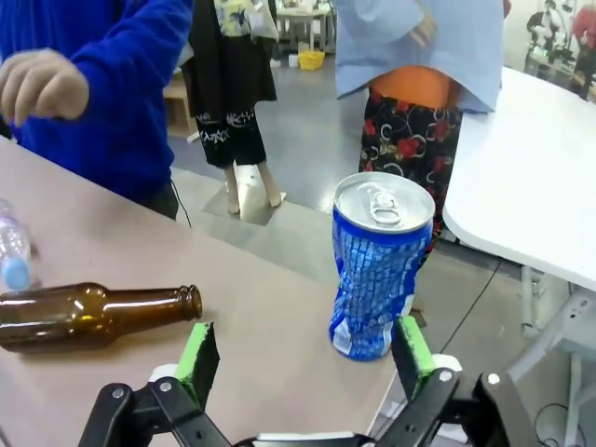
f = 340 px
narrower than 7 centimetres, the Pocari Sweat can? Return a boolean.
true
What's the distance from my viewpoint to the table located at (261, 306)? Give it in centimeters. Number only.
27.0
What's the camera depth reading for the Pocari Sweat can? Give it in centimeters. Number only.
16.3
